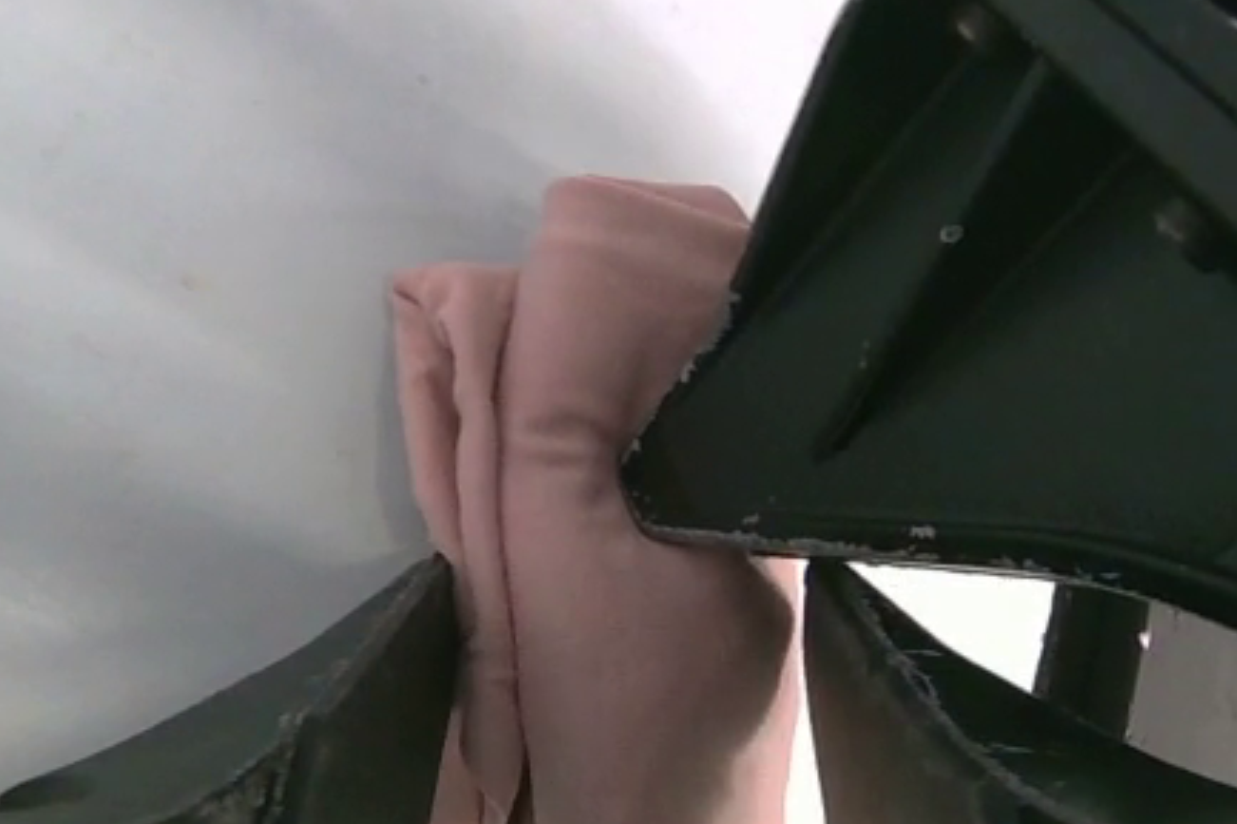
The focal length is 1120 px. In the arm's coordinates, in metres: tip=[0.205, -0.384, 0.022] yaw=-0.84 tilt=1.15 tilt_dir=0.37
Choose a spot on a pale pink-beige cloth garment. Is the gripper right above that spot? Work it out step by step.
Pale pink-beige cloth garment: pixel (617, 751)
Spot straight below the gripper: (617, 591)
Gap right in the picture ≈ -0.005 m
Gap up in the picture ≈ -0.020 m
Picture right, in the arm's axes = (cos(yaw), sin(yaw)) = (cos(-0.84), sin(-0.84)) = (0.667, -0.745)
Picture up, in the arm's axes = (-sin(yaw), cos(yaw)) = (0.745, 0.667)
Move = gap right × picture right + gap up × picture up = -0.005 × (0.667, -0.745) + (-0.020) × (0.745, 0.667) = (-0.018, -0.010) m
Goal = tip + move = (0.205, -0.384) + (-0.018, -0.010) = (0.187, -0.394) m
Length of the move = √((-0.018)² + (-0.010)²) = 0.021 m
Lined up (within 0.02 m)? 0.021 ≥ 0.02, so no
